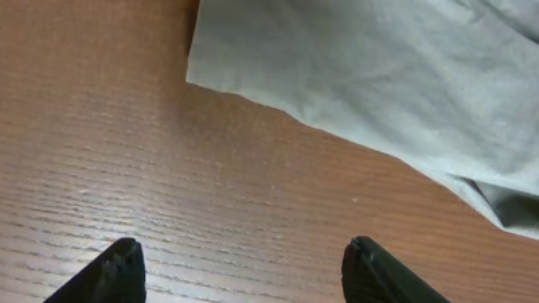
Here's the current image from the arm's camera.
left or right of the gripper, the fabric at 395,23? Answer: That's right.
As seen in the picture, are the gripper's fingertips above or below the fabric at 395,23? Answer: The gripper's fingertips appear below the fabric at 395,23 in the picture.
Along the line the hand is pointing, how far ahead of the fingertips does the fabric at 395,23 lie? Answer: 15.8 centimeters.
